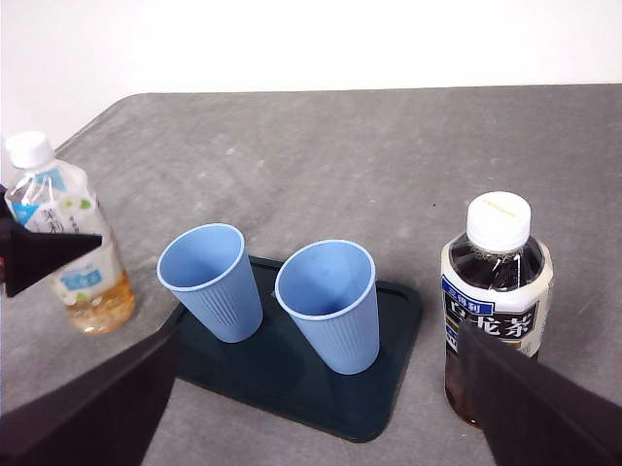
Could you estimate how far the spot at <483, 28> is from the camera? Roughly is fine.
25 in

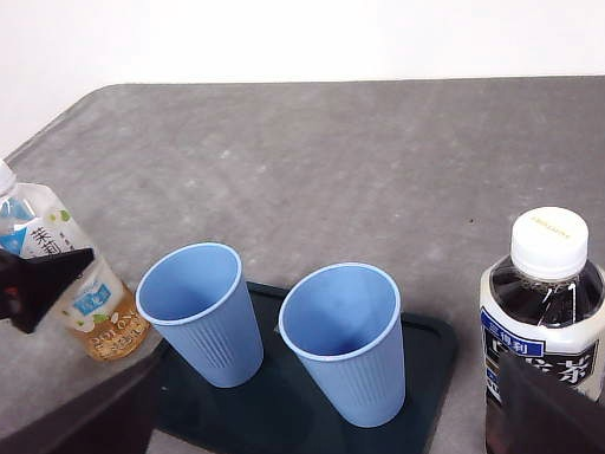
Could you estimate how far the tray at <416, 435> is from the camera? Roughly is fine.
15 in

